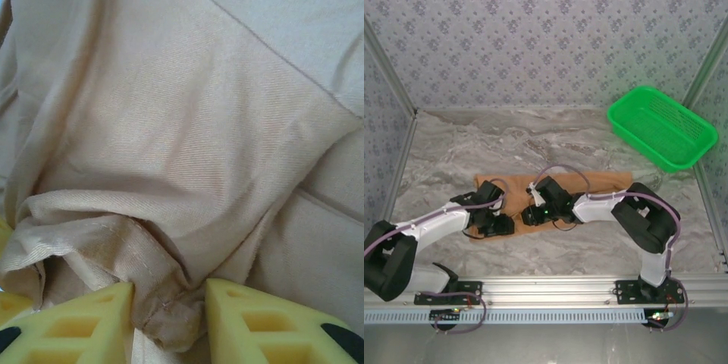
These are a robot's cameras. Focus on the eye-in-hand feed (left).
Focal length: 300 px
fingertip-to-t-shirt seen at <188, 136> distance	5 cm
